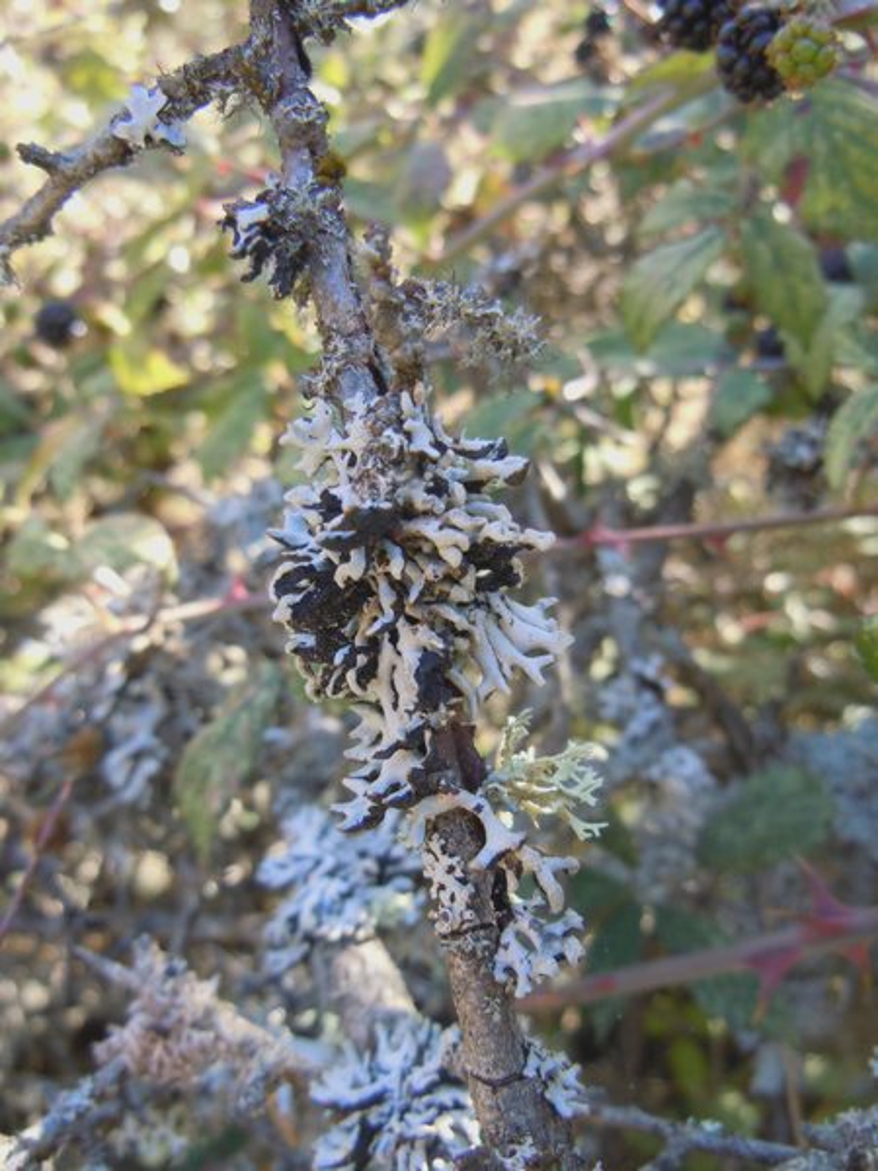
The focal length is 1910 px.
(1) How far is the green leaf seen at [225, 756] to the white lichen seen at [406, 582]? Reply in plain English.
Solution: Taking depth into account, the green leaf seen at [225, 756] and the white lichen seen at [406, 582] are 14.2 centimeters apart.
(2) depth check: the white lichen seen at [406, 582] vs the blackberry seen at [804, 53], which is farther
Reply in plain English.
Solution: Between the white lichen seen at [406, 582] and the blackberry seen at [804, 53], the one lying at greater depth is the blackberry.
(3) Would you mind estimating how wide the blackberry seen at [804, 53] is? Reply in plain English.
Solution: Side to side, the width of the blackberry seen at [804, 53] is about 1.3 centimeters.
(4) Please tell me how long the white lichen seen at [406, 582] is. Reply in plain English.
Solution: Judging from the image, the white lichen seen at [406, 582] is about 5.5 centimeters long.
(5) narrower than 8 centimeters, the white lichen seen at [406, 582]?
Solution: yep
